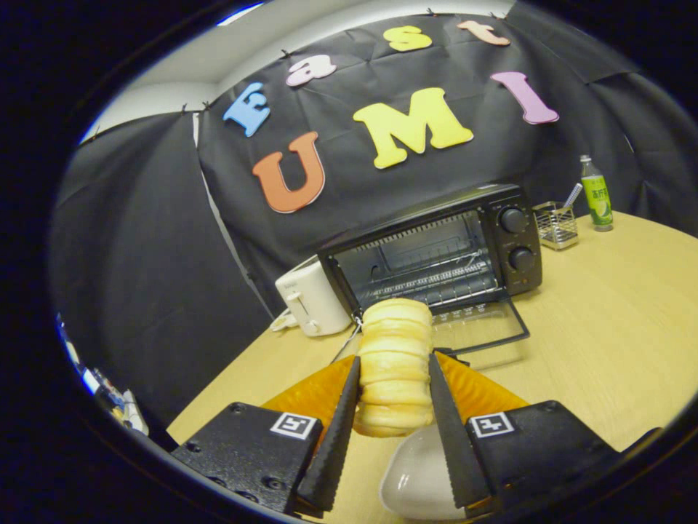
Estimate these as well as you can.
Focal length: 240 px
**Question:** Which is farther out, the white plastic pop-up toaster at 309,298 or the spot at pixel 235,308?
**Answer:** The farther one is the spot at pixel 235,308.

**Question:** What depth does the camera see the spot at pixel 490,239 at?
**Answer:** It's roughly 0.28 meters from the lens.

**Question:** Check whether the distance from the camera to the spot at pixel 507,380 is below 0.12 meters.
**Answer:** nope

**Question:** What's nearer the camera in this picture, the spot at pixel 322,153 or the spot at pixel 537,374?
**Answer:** The spot at pixel 537,374 is closer.

